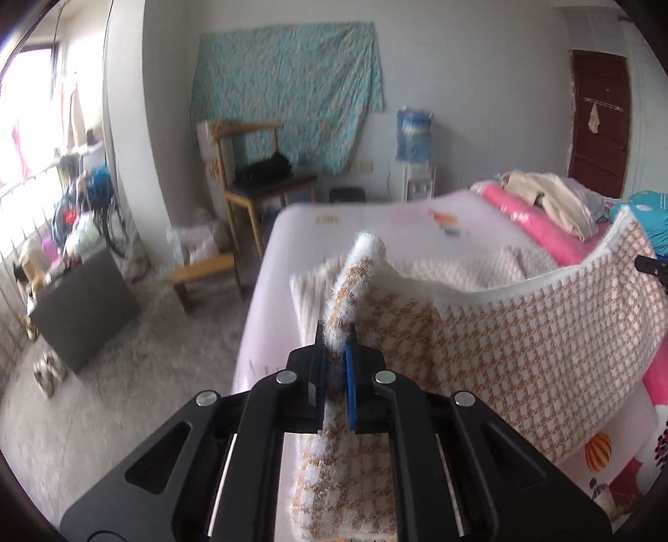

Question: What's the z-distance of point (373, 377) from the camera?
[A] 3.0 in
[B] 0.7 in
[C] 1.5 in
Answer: A

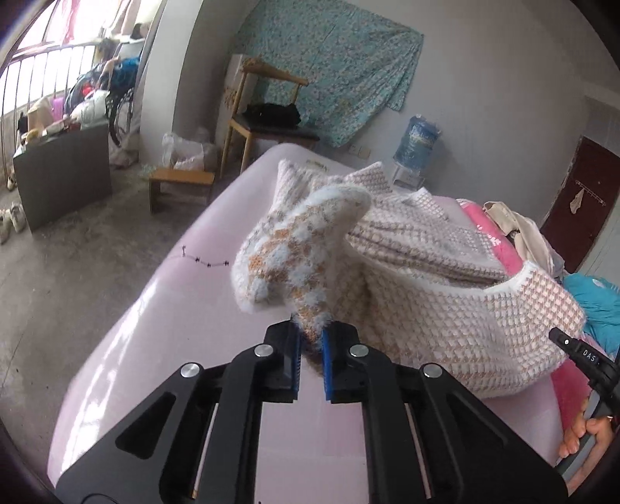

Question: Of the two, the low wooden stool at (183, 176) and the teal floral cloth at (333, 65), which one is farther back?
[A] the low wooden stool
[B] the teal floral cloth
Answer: B

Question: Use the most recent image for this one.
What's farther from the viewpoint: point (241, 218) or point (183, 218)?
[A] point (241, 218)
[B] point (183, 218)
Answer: B

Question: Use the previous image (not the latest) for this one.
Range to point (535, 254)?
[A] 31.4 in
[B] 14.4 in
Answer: B

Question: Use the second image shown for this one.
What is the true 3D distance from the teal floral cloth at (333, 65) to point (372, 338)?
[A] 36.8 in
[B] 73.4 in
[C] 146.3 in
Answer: B

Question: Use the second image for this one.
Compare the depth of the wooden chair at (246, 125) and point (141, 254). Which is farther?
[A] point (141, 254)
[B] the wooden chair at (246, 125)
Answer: B

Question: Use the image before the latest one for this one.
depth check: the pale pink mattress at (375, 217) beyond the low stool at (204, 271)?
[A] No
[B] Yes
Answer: A

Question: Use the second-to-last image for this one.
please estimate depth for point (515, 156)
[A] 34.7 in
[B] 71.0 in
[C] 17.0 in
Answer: B

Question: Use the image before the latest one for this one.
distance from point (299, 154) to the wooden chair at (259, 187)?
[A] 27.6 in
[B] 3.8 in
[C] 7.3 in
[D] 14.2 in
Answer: A

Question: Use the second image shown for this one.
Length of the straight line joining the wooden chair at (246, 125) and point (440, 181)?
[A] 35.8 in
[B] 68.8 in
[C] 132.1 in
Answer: B

